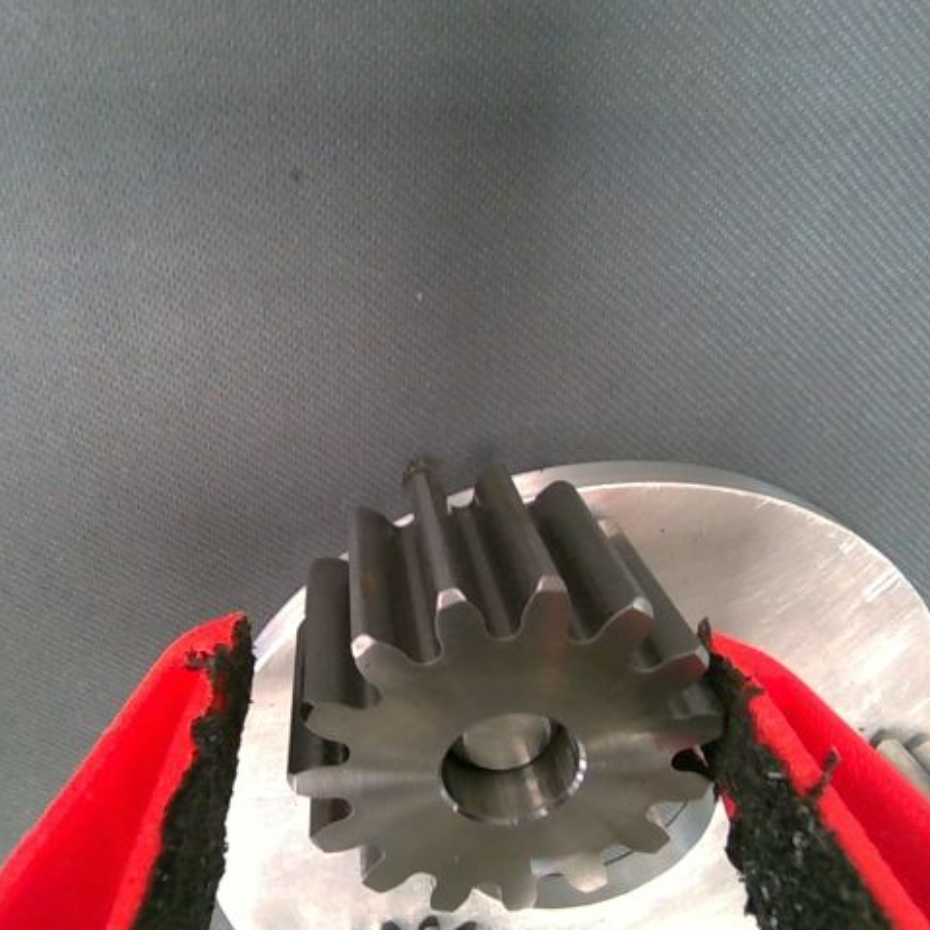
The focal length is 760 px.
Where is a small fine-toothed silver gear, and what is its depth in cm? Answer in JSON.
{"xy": [498, 692], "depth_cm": 7.7}
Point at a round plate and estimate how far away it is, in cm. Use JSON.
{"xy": [744, 557], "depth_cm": 11.5}
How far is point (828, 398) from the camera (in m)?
0.114
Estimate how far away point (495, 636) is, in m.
0.074
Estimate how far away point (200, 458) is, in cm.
10.9
